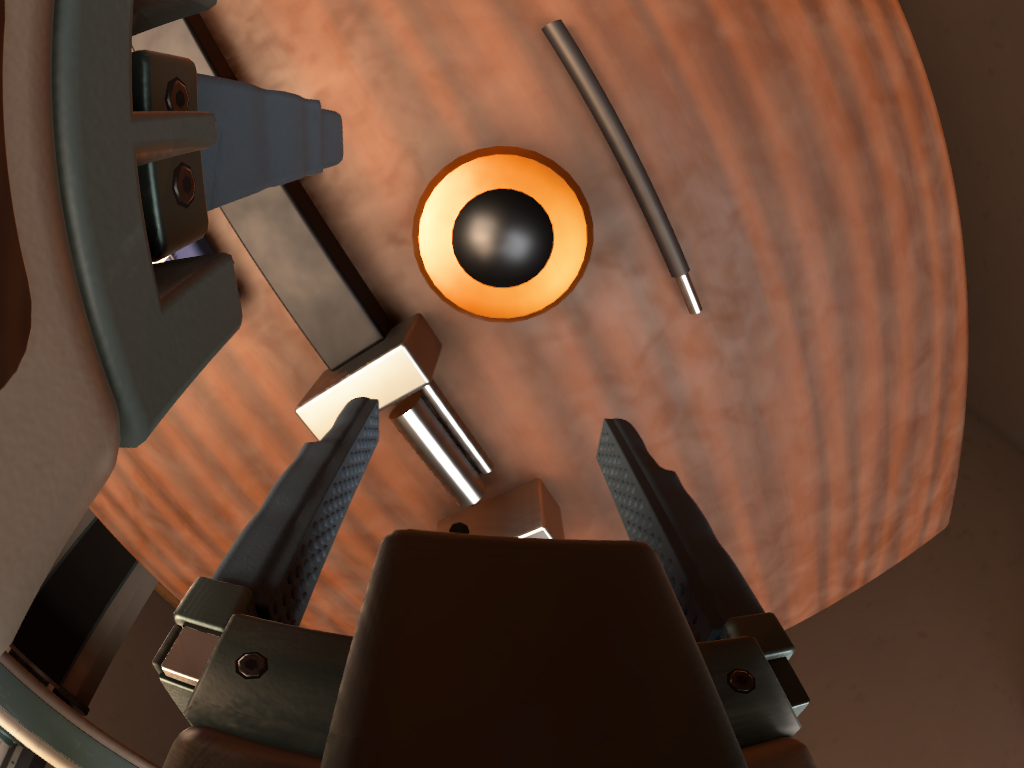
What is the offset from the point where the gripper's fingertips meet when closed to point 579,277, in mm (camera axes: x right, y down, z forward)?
(45, -76, 85)

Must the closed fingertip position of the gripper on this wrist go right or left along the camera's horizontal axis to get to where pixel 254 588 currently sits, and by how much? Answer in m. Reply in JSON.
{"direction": "left", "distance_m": 0.039}

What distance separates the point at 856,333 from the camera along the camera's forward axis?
0.317 metres

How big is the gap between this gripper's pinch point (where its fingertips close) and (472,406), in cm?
17.3

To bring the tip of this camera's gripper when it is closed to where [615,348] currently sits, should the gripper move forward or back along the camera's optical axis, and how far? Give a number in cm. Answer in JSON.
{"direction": "forward", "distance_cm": 15.3}

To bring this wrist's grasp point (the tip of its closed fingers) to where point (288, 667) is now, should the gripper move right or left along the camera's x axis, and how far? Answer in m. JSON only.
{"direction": "left", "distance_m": 0.021}

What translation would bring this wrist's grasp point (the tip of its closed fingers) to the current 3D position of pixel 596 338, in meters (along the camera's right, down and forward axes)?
(0.066, -0.048, 0.150)

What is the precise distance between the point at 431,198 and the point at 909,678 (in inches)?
52.51

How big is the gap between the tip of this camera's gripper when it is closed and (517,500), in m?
0.201

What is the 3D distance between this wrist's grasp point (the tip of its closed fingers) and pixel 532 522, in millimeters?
178

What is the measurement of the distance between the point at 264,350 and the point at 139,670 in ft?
7.014

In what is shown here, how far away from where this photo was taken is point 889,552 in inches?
17.82

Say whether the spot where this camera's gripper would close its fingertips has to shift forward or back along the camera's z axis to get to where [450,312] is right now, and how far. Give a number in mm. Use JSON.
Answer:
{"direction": "forward", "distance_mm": 140}

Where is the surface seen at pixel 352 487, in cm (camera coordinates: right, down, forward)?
(-4.7, 3.1, 13.0)

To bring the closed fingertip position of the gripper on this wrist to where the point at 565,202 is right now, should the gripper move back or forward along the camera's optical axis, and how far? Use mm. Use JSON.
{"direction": "forward", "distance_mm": 61}

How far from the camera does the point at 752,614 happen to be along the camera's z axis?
77 mm

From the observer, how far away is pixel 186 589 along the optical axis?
0.450 m

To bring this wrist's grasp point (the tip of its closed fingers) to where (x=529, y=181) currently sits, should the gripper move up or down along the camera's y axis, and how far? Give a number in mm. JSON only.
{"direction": "up", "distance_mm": 120}

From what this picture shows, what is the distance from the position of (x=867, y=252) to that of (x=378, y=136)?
14.64 inches

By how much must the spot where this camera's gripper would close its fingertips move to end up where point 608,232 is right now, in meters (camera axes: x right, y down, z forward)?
(0.070, -0.114, 0.118)
